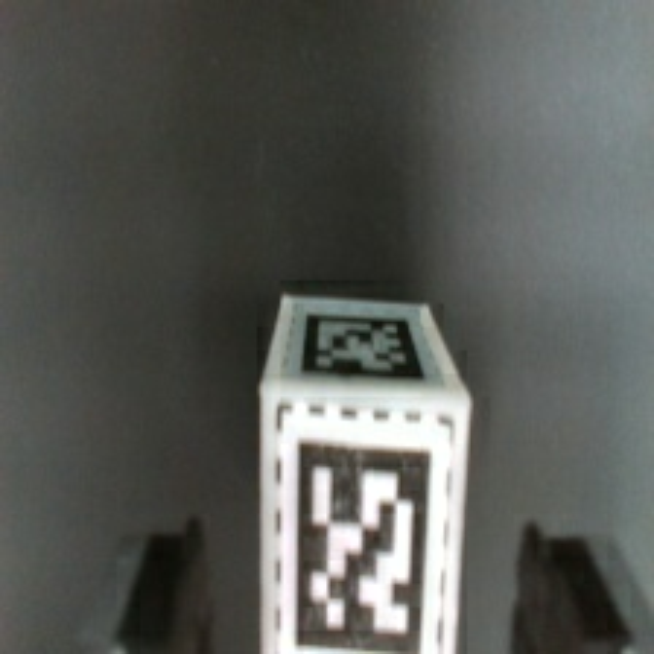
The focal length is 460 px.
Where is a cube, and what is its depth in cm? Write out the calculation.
Location: (366, 407)
Endpoints: (261, 474), (465, 474)
Apparent size = 465 - 261 = 204 px
Physical size: about 3.0 cm
Depth = focal length * physical size / apparent size = 460 * 3.0 / 204 = 6.8 cm
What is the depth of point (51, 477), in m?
0.103
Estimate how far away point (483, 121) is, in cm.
9.2
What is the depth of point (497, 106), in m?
0.091
